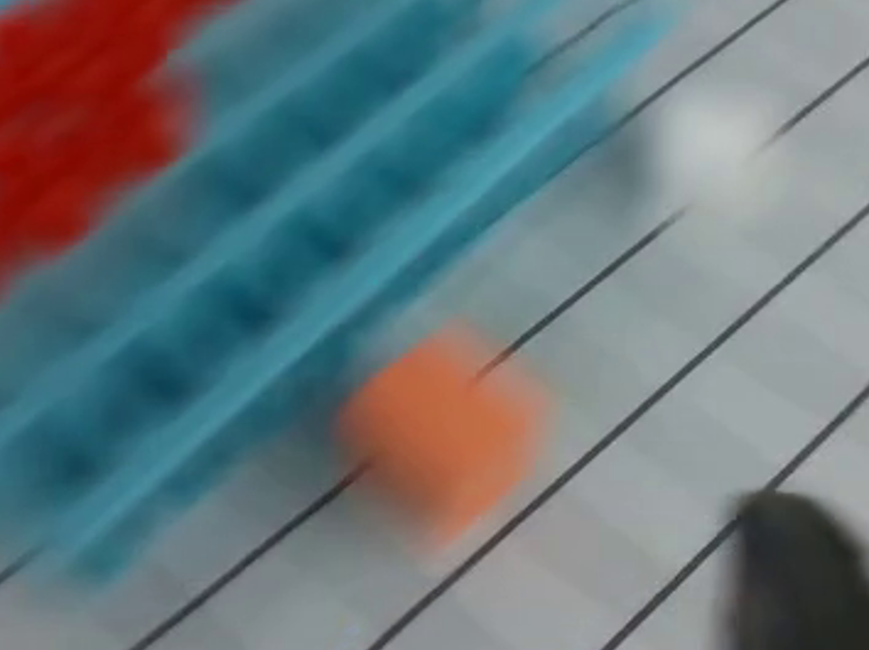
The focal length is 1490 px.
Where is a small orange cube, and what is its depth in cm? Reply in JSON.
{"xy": [443, 428], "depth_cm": 37.7}
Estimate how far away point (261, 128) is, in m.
0.436
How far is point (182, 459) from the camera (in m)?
0.357
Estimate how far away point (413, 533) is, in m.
0.395
